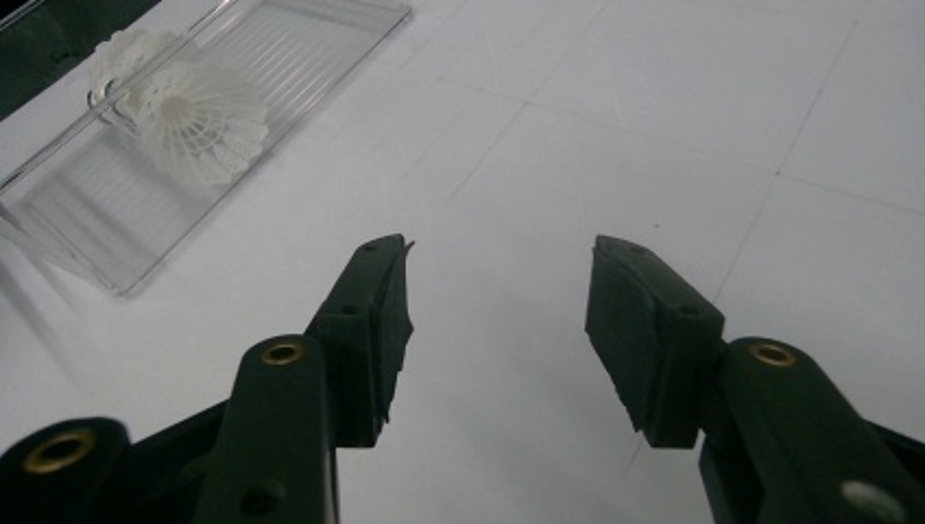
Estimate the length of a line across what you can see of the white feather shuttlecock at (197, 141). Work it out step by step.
Actual span: about 6.9 cm
Edge pixels: (186, 182), (218, 67)
Span in pixels = sqrt((218 - 186)^2 + (182 - 67)^2) = 119 px
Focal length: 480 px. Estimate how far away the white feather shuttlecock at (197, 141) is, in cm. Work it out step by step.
Depth = focal length * actual span / span in pixels = 480 * 6.9 / 119 = 27.8 cm
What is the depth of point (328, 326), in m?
0.07
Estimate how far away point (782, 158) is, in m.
0.20
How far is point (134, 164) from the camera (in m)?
0.30
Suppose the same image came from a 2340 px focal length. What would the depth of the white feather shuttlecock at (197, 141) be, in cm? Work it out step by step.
Depth = focal length * actual span / span in pixels = 2340 * 6.9 / 119 = 135.7 cm
